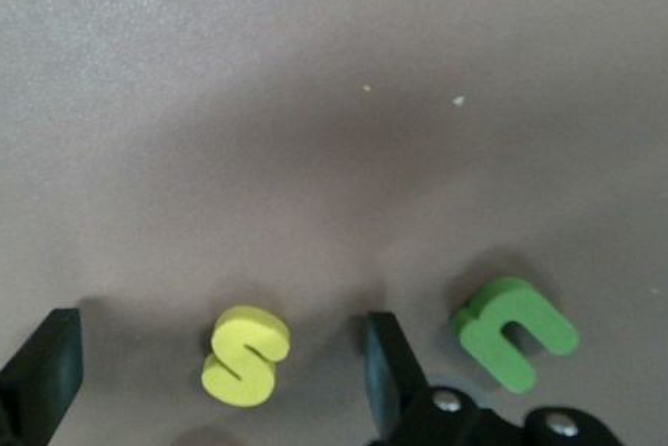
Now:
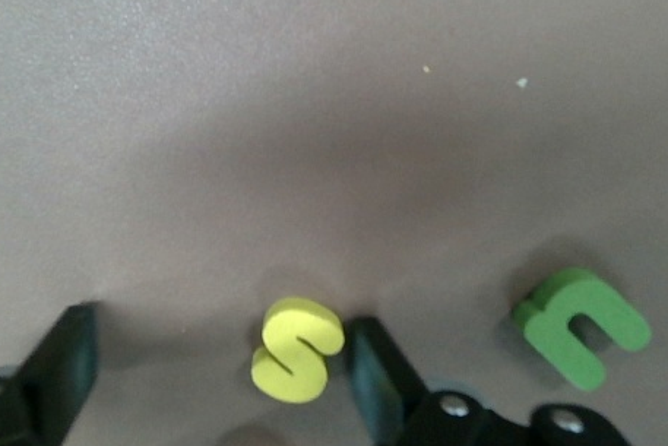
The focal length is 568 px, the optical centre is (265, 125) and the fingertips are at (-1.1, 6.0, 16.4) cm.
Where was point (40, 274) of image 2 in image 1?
[24, 276]
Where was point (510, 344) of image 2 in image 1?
[448, 349]
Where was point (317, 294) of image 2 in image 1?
[265, 303]
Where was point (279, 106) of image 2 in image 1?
[227, 123]
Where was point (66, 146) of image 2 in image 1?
[22, 163]
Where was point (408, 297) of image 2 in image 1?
[353, 303]
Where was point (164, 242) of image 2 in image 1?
[139, 242]
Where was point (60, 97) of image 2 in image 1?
[16, 115]
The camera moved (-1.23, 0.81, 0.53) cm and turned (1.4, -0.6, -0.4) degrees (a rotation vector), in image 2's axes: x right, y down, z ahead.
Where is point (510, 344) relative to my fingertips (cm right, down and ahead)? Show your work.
Match in image 1: (448, 349)
Lens distortion: small
Corrected for the turn = (448, 349) rotated by (-1.4, 0.6, 0.4) degrees = (455, 367)
Disparity in x = 455 - 510 = -55 px
Pixels from centre = 455 - 265 = 190 px
Depth = (focal length * move right - pixels from centre * move ahead) / disparity = (568 * (-1.23) - 190 * 0.53) / (-55) = (-698.64 - 100.7) / (-55) = -799.34 / (-55) = 14.5 cm
Right of the camera = (x - centre x) * depth / focal length = (510 - 265) * 14.5 / 568 = 6.3 cm
Down from the camera = (y - centre y) * depth / focal length = (344 - 125) * 14.5 / 568 = 5.6 cm
Offset = (right, down, depth) - fingertips = (6.3, 5.6, 14.5) - (-1.1, 6.0, 16.4) = (7.4, -0.4, -1.9) cm
If I closed now, would that point be between the fingertips? no
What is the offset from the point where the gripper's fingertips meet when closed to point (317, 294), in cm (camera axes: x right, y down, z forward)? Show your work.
Match in image 1: (265, 303)
Lens distortion: small
Corrected for the turn = (265, 303) rotated by (-1.4, 0.6, 0.4) degrees = (270, 318)
Disparity in x = 270 - 317 = -47 px
Pixels from centre = 270 - 265 = 5 px
Depth = (focal length * move right - pixels from centre * move ahead) / disparity = (568 * (-1.23) - 5 * 0.53) / (-47) = (-698.64 - 2.65) / (-47) = -701.29 / (-47) = 14.9 cm
Right of the camera = (x - centre x) * depth / focal length = (317 - 265) * 14.9 / 568 = 1.4 cm
Down from the camera = (y - centre y) * depth / focal length = (294 - 125) * 14.9 / 568 = 4.4 cm
Offset = (right, down, depth) - fingertips = (1.4, 4.4, 14.9) - (-1.1, 6.0, 16.4) = (2.5, -1.6, -1.5) cm
If I closed now, would that point be between the fingertips? maybe
